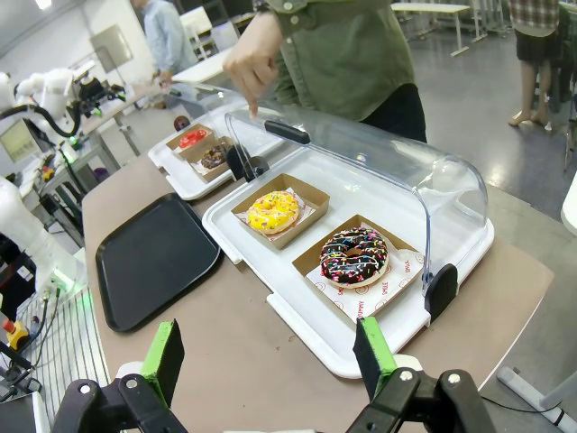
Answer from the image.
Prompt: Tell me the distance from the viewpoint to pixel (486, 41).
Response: 3.32m

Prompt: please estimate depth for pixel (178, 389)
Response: 0.40m

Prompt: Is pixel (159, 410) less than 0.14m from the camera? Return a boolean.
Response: true

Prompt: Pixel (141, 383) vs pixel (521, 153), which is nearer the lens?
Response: pixel (141, 383)

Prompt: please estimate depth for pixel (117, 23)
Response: 3.89m

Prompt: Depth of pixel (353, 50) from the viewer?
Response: 0.62m

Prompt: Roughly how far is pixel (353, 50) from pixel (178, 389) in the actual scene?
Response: 0.70m

